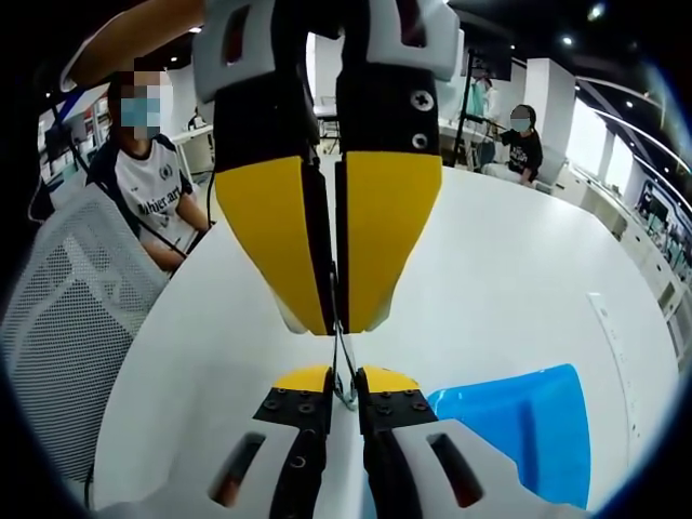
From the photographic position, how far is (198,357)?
0.148 metres

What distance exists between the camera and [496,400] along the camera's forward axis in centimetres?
10.5

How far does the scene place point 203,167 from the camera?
2.883 m

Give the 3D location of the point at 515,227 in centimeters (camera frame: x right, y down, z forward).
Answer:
(28.8, -6.3, 31.7)

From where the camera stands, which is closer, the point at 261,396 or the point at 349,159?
the point at 349,159

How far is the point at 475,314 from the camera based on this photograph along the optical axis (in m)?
0.189

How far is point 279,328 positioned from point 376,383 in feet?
0.373

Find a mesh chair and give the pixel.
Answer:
(54, 304)

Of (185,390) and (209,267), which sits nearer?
(185,390)

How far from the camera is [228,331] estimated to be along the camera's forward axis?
0.170m

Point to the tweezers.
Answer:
(343, 369)

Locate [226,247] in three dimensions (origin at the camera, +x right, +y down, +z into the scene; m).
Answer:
(-0.153, -0.021, 0.257)

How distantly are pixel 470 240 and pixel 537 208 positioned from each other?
0.339 meters

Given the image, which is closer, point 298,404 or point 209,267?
point 298,404

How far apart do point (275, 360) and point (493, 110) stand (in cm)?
209.0

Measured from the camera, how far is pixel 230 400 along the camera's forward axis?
12.6cm

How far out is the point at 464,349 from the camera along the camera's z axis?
162 millimetres

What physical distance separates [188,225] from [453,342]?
828mm

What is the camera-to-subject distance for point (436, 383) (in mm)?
143
